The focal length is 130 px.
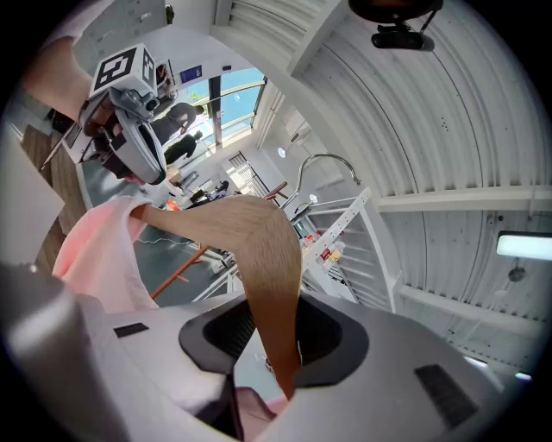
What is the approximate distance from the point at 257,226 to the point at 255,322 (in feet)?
0.249

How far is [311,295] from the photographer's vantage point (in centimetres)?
8.7

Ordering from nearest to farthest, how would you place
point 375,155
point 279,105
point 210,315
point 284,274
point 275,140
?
point 210,315
point 284,274
point 375,155
point 279,105
point 275,140

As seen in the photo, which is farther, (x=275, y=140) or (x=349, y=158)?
(x=275, y=140)

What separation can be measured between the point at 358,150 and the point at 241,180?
547.2 cm

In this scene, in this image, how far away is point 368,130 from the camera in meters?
1.082

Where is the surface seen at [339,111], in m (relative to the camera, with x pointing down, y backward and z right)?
(-1.267, -1.129, 0.717)

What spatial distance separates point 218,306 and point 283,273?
49 millimetres

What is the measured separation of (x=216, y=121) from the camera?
3.527 m

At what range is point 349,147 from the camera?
125.8cm

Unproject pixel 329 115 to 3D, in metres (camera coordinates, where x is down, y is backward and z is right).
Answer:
(-1.221, -1.167, 0.596)

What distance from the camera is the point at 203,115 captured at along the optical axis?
2978mm

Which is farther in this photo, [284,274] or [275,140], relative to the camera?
[275,140]

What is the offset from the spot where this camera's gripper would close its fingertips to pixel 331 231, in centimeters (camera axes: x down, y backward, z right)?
(-1.0, -50.1, 27.7)

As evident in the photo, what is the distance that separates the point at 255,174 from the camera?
6.061 m

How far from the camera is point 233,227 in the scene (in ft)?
0.323

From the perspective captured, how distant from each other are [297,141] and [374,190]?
399.2 centimetres

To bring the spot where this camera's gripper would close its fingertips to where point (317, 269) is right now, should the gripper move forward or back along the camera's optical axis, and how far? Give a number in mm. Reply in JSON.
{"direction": "forward", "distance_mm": 491}

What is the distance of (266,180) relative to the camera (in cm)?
617.6

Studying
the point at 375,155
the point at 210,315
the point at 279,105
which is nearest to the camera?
the point at 210,315

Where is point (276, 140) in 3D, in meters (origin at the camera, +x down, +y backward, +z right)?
(-3.596, -5.100, 0.002)

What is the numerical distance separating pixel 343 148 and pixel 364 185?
49.8 centimetres

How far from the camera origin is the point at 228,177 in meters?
5.725

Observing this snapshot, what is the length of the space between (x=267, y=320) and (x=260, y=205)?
91 mm

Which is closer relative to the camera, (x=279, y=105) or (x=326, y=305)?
(x=326, y=305)

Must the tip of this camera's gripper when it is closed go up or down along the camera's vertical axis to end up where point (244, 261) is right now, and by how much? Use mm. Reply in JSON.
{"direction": "up", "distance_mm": 25}

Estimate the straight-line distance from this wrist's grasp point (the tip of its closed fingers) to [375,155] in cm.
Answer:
184.8
